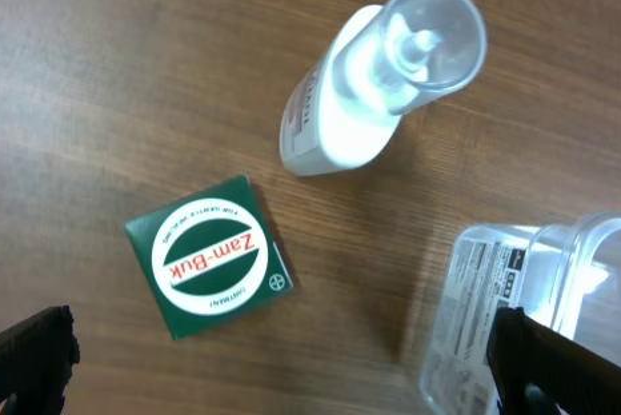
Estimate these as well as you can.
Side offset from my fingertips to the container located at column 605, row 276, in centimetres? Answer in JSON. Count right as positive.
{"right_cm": 20.8}
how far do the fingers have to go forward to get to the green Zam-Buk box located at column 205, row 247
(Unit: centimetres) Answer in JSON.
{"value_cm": 10.2}
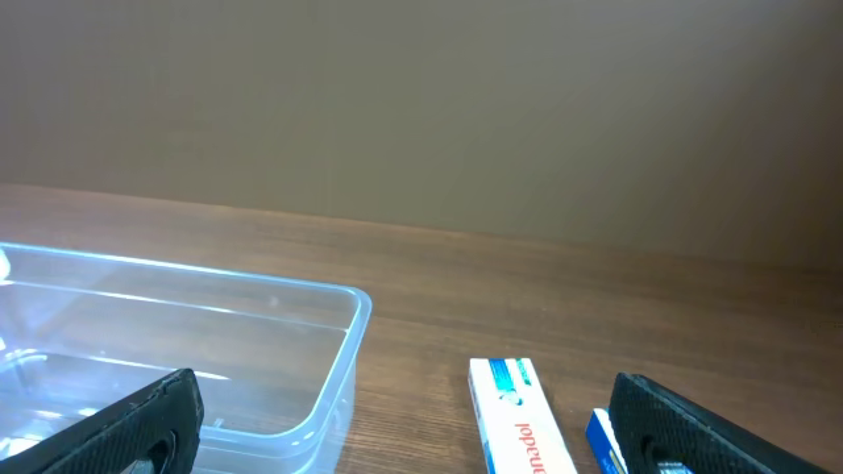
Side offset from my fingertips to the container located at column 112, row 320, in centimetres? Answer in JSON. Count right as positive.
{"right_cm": -23.8}
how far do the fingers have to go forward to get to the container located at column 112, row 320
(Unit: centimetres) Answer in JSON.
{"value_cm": 19.7}
